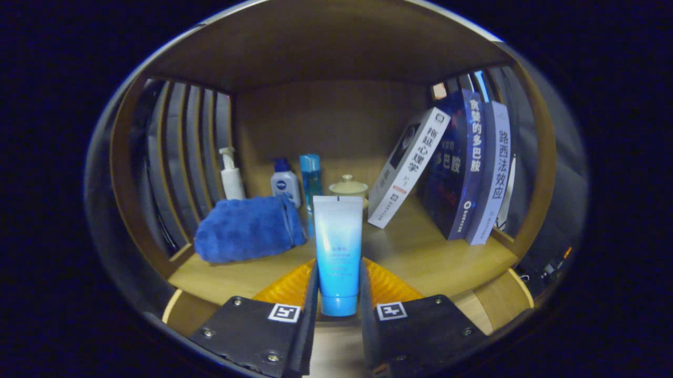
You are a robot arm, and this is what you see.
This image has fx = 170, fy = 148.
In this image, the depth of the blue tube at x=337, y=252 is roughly 123 millimetres.
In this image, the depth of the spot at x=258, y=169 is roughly 402 millimetres.
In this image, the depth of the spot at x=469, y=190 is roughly 199 millimetres.
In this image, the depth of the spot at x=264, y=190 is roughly 419 millimetres.
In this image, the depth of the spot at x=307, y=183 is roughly 341 millimetres.
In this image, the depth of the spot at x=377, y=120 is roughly 380 millimetres.
